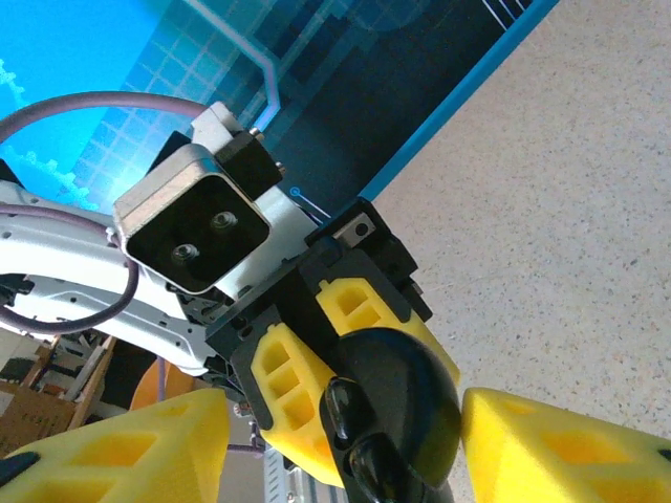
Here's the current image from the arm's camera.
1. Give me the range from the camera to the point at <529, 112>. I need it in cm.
49.8
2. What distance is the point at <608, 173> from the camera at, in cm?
36.9
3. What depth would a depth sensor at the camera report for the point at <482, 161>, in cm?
51.9
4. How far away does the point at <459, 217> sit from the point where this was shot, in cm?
49.8
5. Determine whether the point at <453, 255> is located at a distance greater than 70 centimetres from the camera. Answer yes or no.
no
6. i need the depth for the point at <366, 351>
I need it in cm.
10.2
